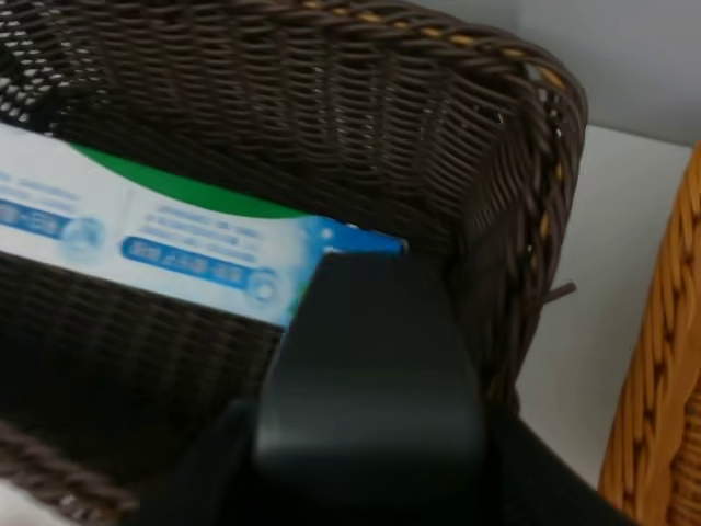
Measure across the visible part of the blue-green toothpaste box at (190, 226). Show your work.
True size ≈ 4.0 cm
Edges: (171, 296), (202, 184)
Size in pixels = sqrt((202 - 171)^2 + (296 - 184)^2) = 116 px
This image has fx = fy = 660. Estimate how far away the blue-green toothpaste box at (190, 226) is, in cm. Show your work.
Depth = focal length * true size / size in pixels = 660 * 4.0 / 116 = 22.8 cm
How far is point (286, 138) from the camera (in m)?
0.302
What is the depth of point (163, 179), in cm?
22.8
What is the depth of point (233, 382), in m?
0.297
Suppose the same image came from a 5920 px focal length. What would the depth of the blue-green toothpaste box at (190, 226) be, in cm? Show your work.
Depth = focal length * true size / size in pixels = 5920 * 4.0 / 116 = 204.1 cm
